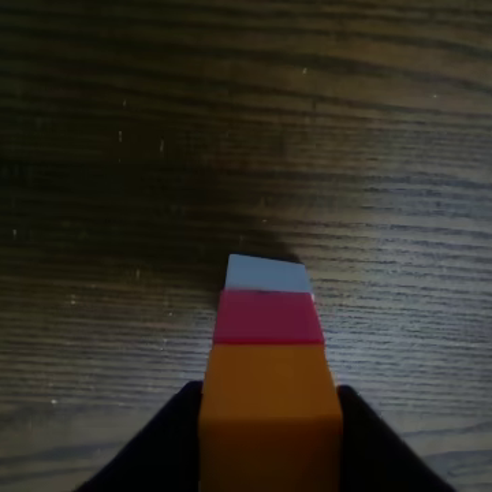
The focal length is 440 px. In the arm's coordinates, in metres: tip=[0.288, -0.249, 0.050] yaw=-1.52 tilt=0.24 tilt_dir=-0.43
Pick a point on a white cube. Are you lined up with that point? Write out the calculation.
White cube: at (271, 274)
Going straight down, the gripper lands at: (263, 410)
Error right in the image ≈ 0.005 m
Error up in the image ≈ 0.015 m
Image right, in the arm's axes = (cos(yaw), sin(yaw)) = (cos(-1.52), sin(-1.52)) = (0.051, -0.999)
Image up, in the arm's axes = (-sin(yaw), cos(yaw)) = (0.999, 0.051)
Move = error right × image right + error up × image up = 0.005 × (0.051, -0.999) + 0.015 × (0.999, 0.051) = (0.015, -0.004) m
New position = tip + move = (0.288, -0.249) + (0.015, -0.004) = (0.303, -0.253) m
Length of the move = √(0.015² + (-0.004)²) = 0.016 m
Lined up (within 0.02 m)? 0.016 < 0.02, so yes
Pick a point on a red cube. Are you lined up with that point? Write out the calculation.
Red cube: at (268, 317)
Going straight down, the gripper lands at: (263, 410)
Error right in the image ≈ 0.003 m
Error up in the image ≈ 0.013 m
Image right, in the arm's axes = (cos(yaw), sin(yaw)) = (cos(-1.52), sin(-1.52)) = (0.051, -0.999)
Image up, in the arm's axes = (-sin(yaw), cos(yaw)) = (0.999, 0.051)
Move = error right × image right + error up × image up = 0.003 × (0.051, -0.999) + 0.013 × (0.999, 0.051) = (0.013, -0.002) m
New position = tip + move = (0.288, -0.249) + (0.013, -0.002) = (0.301, -0.251) m
Length of the move = √(0.013² + (-0.002)²) = 0.013 m
Lined up (within 0.02 m)? 0.013 < 0.02, so yes
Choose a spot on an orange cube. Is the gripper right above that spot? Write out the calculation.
Orange cube: at (268, 409)
Going straight down, the gripper lands at: (263, 410)
Error right in the image ≈ 0.001 m
Error up in the image ≈ 0.010 m
Image right, in the arm's axes = (cos(yaw), sin(yaw)) = (cos(-1.52), sin(-1.52)) = (0.051, -0.999)
Image up, in the arm's axes = (-sin(yaw), cos(yaw)) = (0.999, 0.051)
Move = error right × image right + error up × image up = 0.001 × (0.051, -0.999) + 0.010 × (0.999, 0.051) = (0.010, 0.000) m
New position = tip + move = (0.288, -0.249) + (0.010, 0.000) = (0.298, -0.249) m
Length of the move = √(0.010² + 0.000²) = 0.010 m
Lined up (within 0.02 m)? 0.010 < 0.02, so yes
